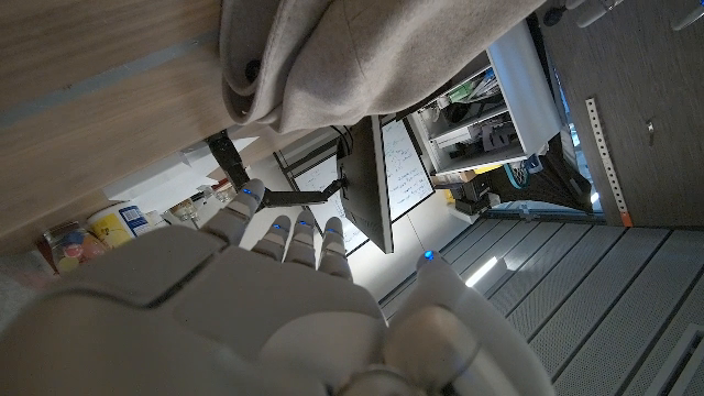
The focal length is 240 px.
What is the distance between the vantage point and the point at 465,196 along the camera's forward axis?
2332 millimetres

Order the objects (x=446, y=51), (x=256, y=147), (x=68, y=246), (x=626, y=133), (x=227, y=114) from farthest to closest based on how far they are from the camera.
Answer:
(x=626, y=133)
(x=256, y=147)
(x=68, y=246)
(x=227, y=114)
(x=446, y=51)

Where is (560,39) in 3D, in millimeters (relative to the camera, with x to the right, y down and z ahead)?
(1201, -859, 1374)

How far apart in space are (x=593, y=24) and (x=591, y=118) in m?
0.453

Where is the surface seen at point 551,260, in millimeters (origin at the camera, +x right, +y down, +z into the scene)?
(1469, 373, 1752)

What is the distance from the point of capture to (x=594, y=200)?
1.710 metres

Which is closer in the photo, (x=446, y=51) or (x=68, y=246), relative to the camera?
(x=446, y=51)

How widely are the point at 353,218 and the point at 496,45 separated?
52.96 inches

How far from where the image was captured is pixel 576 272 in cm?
156.9

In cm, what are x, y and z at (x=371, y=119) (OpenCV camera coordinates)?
(6.3, -20.4, 63.5)

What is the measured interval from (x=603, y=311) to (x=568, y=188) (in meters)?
0.790

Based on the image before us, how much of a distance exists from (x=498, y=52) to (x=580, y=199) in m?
1.137

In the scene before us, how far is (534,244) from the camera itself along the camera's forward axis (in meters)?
1.975

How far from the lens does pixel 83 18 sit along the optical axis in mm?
166

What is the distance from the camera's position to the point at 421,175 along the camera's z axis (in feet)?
7.348

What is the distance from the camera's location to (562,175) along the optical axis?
5.588 ft

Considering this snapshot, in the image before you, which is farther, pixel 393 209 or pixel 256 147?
pixel 393 209

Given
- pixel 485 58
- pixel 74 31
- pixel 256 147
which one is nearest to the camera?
pixel 74 31

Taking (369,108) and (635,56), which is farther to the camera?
(635,56)

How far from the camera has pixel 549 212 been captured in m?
2.134

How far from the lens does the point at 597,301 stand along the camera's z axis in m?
1.352

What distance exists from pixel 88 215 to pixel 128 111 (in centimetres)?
52.2

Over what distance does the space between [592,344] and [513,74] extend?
4.574 ft
